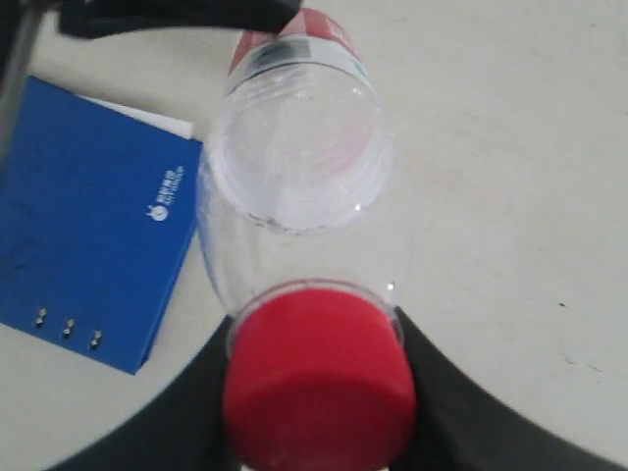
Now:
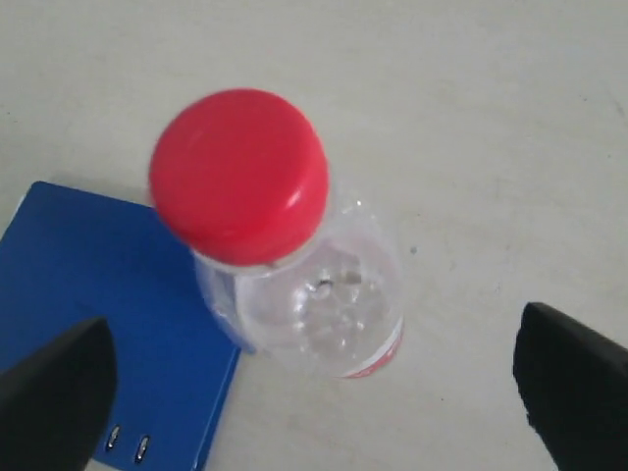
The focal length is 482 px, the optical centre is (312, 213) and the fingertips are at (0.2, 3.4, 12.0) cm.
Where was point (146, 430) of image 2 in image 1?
[97, 324]
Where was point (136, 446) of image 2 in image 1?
[90, 336]
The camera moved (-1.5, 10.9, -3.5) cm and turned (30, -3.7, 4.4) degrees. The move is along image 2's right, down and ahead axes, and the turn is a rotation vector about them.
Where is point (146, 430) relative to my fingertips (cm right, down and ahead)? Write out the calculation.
Match in image 1: (97, 324)
Lens distortion: small
Without the rotation = (97, 324) rotated by (-30, 3.7, -4.4) degrees = (92, 675)
Shift in y = 675 - 430 = 245 px
Pixels from centre = 675 - 213 = 462 px
Depth = (focal length · move down - pixels from centre · move ahead) / shift = (482 · 10.9 - 462 · (-3.5)) / 245 = (5253.8 - (-1617)) / 245 = 6870.8 / 245 = 28.0 cm
Right of the camera ≈ -9.5 cm
Down from the camera ≈ 12.5 cm
From the fingertips = (right, down, depth) - fingertips = (-9.5, 12.5, 28.0) - (0.2, 3.4, 12.0) = (-9.7, 9.1, 16.0) cm
Between the fingers? no
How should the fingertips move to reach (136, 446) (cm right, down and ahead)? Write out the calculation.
Match in image 1: (90, 336)
Lens distortion: small
Without the rotation = (90, 336) rotated by (-30, 3.7, -4.4) degrees = (81, 697)
Shift in y = 697 - 446 = 251 px
Pixels from centre = 697 - 213 = 484 px
Depth = (focal length · move down - pixels from centre · move ahead) / shift = (482 · 10.9 - 484 · (-3.5)) / 251 = (5253.8 - (-1694)) / 251 = 6947.8 / 251 = 27.7 cm
Right of the camera ≈ -9.9 cm
Down from the camera ≈ 13.2 cm
From the fingertips = (right, down, depth) - fingertips = (-9.9, 13.2, 27.7) - (0.2, 3.4, 12.0) = (-10.1, 9.8, 15.7) cm
Between the fingers? no
